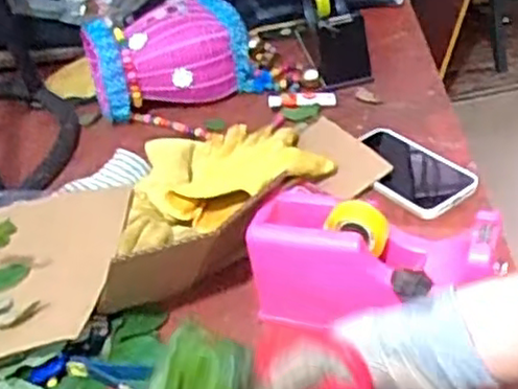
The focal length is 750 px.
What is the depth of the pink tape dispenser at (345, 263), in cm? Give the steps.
Edges: (245, 241), (507, 271)
Actual size ≈ 20.7 cm
Size in pixels = √((507 - 245)² + (271 - 241)²) = 264 px
Depth = focal length · actual size / size in pixels = 750 · 20.7 / 264 = 58.8 cm
